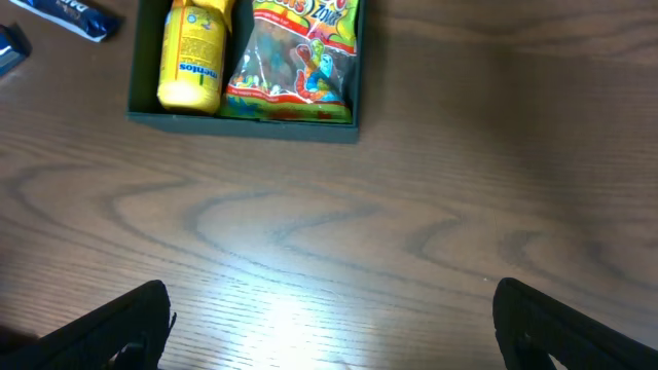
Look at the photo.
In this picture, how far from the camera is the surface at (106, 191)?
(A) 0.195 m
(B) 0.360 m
(B) 0.360 m

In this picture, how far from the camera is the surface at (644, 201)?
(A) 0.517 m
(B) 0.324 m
(B) 0.324 m

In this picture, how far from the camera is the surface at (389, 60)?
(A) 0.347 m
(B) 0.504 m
(A) 0.347 m

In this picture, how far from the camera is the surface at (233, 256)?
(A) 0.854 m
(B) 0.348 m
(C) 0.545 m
(B) 0.348 m

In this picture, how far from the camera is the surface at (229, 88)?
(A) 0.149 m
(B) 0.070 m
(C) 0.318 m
(C) 0.318 m

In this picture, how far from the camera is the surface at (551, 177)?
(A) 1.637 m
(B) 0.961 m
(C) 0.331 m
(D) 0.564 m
(C) 0.331 m

